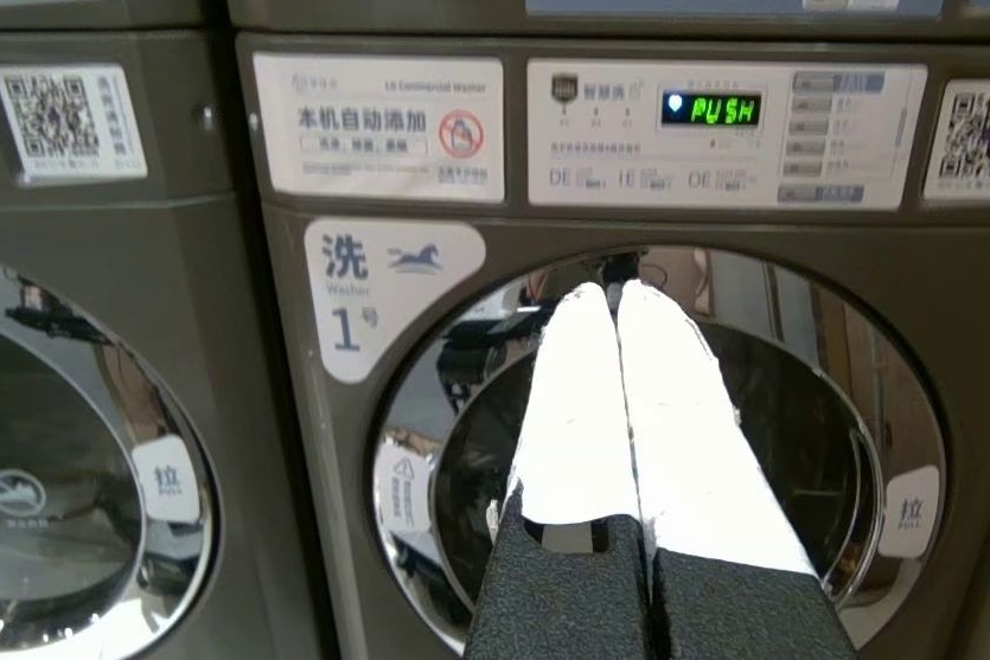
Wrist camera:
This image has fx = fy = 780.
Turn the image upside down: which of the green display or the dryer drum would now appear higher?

The dryer drum.

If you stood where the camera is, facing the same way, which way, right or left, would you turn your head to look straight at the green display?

Right.

